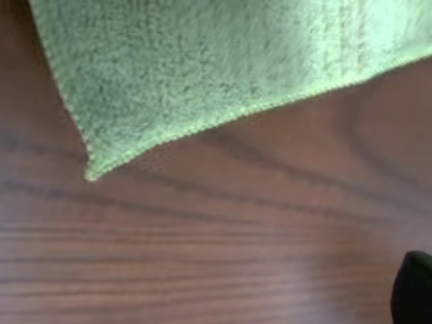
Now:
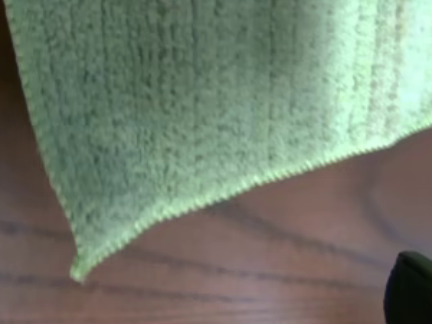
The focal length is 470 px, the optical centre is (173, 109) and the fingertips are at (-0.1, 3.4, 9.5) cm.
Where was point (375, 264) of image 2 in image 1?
[368, 195]
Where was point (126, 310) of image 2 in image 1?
[140, 225]
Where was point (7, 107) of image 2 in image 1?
[29, 49]
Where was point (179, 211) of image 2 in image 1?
[176, 135]
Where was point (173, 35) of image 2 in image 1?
out of view
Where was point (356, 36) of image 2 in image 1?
out of view
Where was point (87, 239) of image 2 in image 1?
[97, 148]
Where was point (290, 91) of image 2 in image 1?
[264, 31]
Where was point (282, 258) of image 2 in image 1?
[278, 186]
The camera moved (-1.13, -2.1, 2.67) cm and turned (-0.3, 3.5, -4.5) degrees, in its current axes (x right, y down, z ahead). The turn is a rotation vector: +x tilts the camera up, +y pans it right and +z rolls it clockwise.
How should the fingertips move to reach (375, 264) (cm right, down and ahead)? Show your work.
Match in image 1: (368, 195)
Lens distortion: small
With the camera's turn undone = (368, 195) rotated by (0.3, -3.5, 4.5) degrees = (328, 204)
Shift in y = 204 − 264 = -60 px
Pixels from centre = 204 − 109 = 95 px
Depth = (focal length × move down − pixels from centre × move ahead) / shift = (470 × (-2.1) − 95 × 2.67) / (-60) = (-987 − 253.65) / (-60) = -1240.65 / (-60) = 20.7 cm
Right of the camera = (x − centre x) × depth / focal length = (375 − 173) × 20.7 / 470 = 8.9 cm
Down from the camera = (y − centre y) × depth / focal length = (264 − 109) × 20.7 / 470 = 6.8 cm
From the fingertips = (right, down, depth) − fingertips = (8.9, 6.8, 20.7) − (-0.1, 3.4, 9.5) = (9.0, 3.4, 11.2) cm
Between the fingers? no
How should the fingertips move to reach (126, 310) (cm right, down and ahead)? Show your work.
Match in image 1: (140, 225)
Lens distortion: small
With the camera's turn undone = (140, 225) rotated by (0.3, -3.5, 4.5) degrees = (102, 219)
Shift in y = 219 − 310 = -91 px
Pixels from centre = 219 − 109 = 110 px
Depth = (focal length × move down − pixels from centre × move ahead) / shift = (470 × (-2.1) − 110 × 2.67) / (-91) = (-987 − 293.7) / (-91) = -1280.7 / (-91) = 14.1 cm
Right of the camera = (x − centre x) × depth / focal length = (126 − 173) × 14.1 / 470 = -1.4 cm
Down from the camera = (y − centre y) × depth / focal length = (310 − 109) × 14.1 / 470 = 6.0 cm
From the fingertips = (right, down, depth) − fingertips = (-1.4, 6.0, 14.1) − (-0.1, 3.4, 9.5) = (-1.3, 2.6, 4.6) cm
Between the fingers? no
